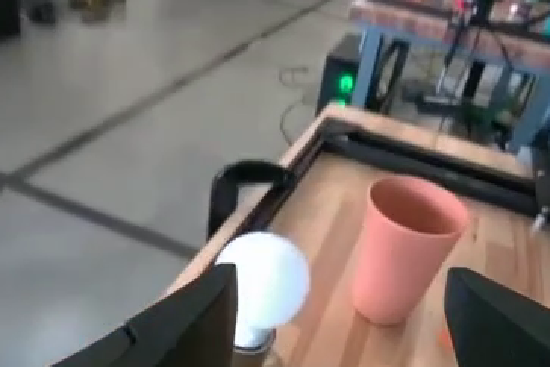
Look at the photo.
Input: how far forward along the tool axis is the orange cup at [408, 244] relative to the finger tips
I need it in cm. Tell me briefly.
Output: About 25.9 centimetres along the axis.
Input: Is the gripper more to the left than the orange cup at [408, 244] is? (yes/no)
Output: yes
